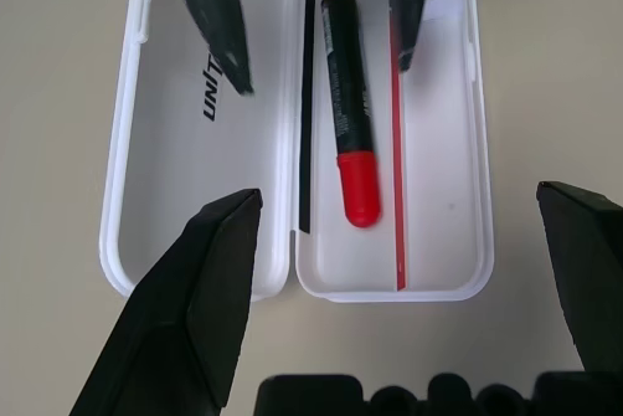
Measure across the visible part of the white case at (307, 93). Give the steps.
True size ~ 14.6 cm
Endpoints: (117, 88), (482, 98)
Size in pixels = sqrt((482 - 117)**2 + (98 - 88)**2) = 365 px
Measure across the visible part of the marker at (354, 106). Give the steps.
True size ~ 1.6 cm
Endpoints: (333, 109), (368, 105)
Size in pixels = sqrt((368 - 333)**2 + (109 - 105)**2) = 35 px
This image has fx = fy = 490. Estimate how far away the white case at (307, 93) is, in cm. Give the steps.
Depth = focal length * true size / size in pixels = 490 * 14.6 / 365 = 19.6 cm
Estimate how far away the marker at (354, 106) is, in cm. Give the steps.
Depth = focal length * true size / size in pixels = 490 * 1.6 / 35 = 22.4 cm
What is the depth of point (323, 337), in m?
0.220
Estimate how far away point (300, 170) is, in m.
0.236
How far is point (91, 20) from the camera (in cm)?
34.3
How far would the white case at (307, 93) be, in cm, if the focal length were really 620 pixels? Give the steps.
Depth = focal length * true size / size in pixels = 620 * 14.6 / 365 = 24.8 cm
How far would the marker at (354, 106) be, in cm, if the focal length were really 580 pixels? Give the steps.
Depth = focal length * true size / size in pixels = 580 * 1.6 / 35 = 26.5 cm
